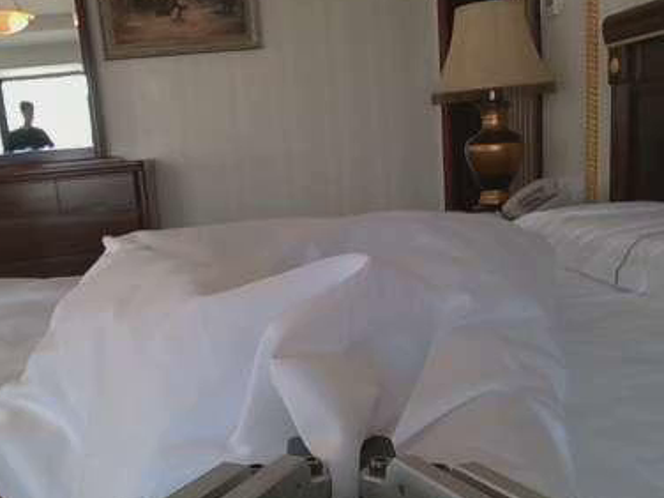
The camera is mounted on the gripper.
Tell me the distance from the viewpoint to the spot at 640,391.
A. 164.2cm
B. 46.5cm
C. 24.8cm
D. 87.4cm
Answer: D
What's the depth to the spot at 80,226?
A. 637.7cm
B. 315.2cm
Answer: B
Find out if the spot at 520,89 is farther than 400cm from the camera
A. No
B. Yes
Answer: A
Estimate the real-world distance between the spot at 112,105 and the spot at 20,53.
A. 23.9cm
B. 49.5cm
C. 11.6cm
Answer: B
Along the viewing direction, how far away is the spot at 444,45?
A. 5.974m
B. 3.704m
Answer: B
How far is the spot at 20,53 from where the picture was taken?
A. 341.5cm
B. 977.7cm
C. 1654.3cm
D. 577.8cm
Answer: A
